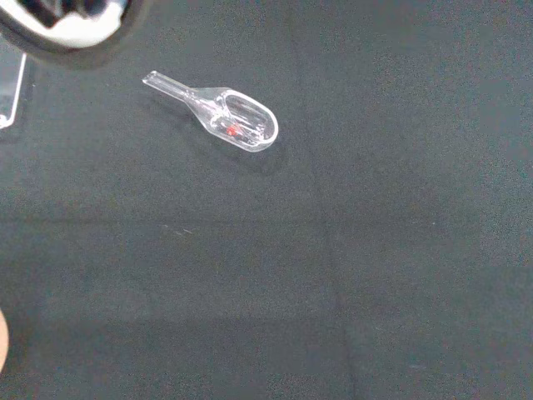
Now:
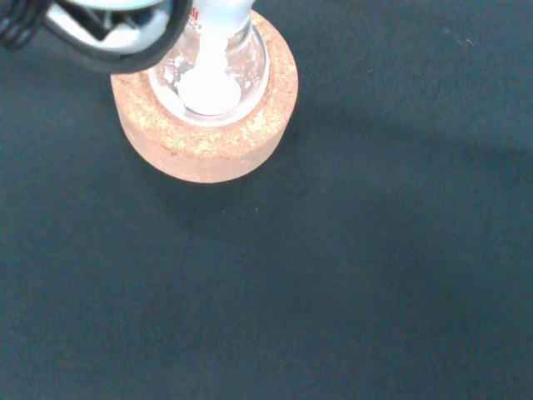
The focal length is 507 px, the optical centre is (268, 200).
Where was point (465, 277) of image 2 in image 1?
out of view
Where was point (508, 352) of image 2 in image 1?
out of view
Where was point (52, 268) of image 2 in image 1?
out of view
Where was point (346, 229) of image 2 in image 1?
out of view
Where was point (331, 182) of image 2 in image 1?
[52, 397]
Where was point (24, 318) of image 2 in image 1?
out of view
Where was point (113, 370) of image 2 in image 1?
out of view
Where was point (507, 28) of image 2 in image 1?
[220, 212]
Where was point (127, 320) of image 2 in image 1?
out of view
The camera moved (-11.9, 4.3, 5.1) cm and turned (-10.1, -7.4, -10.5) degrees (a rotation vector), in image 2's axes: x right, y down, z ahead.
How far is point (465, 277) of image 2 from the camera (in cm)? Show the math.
Match in image 1: out of view, so can't triangulate
Depth by eye ≈ 23.9 cm
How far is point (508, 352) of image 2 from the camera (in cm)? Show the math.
Match in image 1: out of view, so can't triangulate
Depth by eye ≈ 23.1 cm
